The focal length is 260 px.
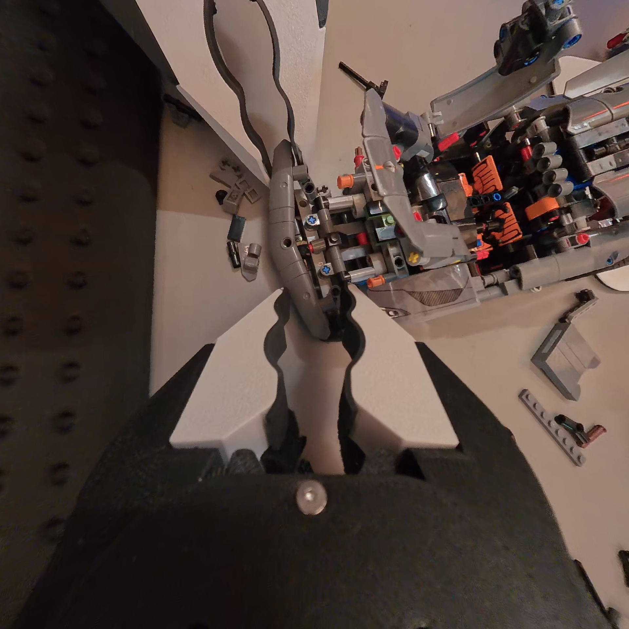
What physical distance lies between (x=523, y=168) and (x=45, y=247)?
0.873ft

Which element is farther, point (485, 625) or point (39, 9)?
point (39, 9)

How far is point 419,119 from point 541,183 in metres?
0.08

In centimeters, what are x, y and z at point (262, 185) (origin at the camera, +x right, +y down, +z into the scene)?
(-3.5, -8.6, 17.5)

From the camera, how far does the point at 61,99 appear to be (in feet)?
0.45

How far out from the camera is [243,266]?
0.533 ft

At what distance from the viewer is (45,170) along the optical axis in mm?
132

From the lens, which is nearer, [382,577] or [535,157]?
[382,577]

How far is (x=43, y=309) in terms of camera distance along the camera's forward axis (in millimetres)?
123

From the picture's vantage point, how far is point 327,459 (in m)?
0.16

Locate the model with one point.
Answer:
(425, 221)

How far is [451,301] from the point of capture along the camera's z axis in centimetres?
13.3

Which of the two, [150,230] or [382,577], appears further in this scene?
[150,230]

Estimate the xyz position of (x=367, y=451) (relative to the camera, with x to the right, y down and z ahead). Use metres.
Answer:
(0.015, 0.039, 0.075)

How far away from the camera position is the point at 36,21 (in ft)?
0.46

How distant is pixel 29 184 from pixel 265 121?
0.14 meters

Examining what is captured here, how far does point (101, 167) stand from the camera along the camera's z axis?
13.8 cm

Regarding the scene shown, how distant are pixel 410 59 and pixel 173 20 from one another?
0.660 feet
